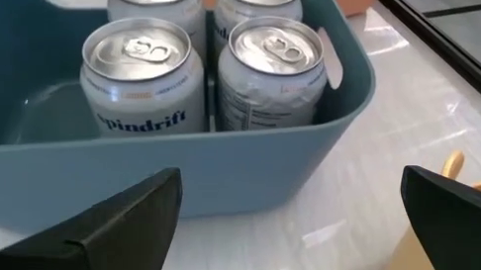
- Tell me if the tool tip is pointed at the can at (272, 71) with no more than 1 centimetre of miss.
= No.
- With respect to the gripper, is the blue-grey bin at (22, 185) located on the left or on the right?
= left
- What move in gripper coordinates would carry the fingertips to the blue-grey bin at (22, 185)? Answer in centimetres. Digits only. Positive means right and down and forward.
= [-13.8, 3.0, 5.1]
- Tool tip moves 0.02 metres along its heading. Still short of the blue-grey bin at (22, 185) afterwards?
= Yes.
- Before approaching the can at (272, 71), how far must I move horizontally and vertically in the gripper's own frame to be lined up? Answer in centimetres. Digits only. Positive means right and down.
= [-0.6, -2.4]
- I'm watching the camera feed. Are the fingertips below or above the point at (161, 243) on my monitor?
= Above.
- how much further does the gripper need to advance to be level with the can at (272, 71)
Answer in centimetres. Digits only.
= 8.5
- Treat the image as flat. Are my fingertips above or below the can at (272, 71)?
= Below.
